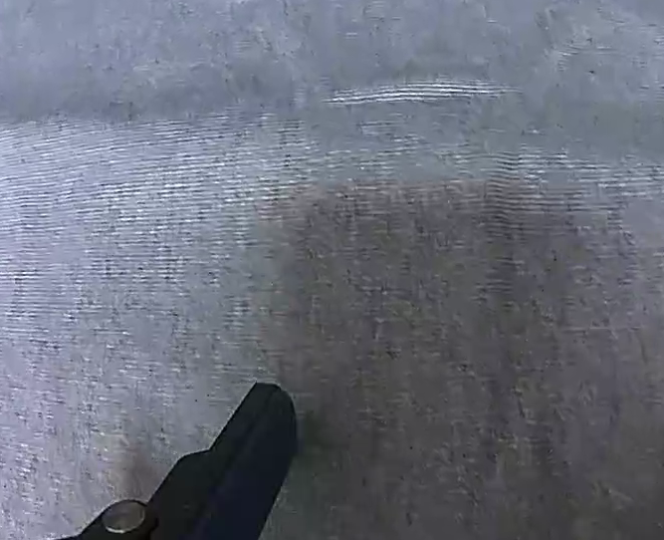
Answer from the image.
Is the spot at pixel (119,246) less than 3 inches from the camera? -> Nope.
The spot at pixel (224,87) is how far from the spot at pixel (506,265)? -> 4.1 inches.
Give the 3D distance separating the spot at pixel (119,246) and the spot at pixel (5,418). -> 2.4 inches.
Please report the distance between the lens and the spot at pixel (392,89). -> 6.7 inches.
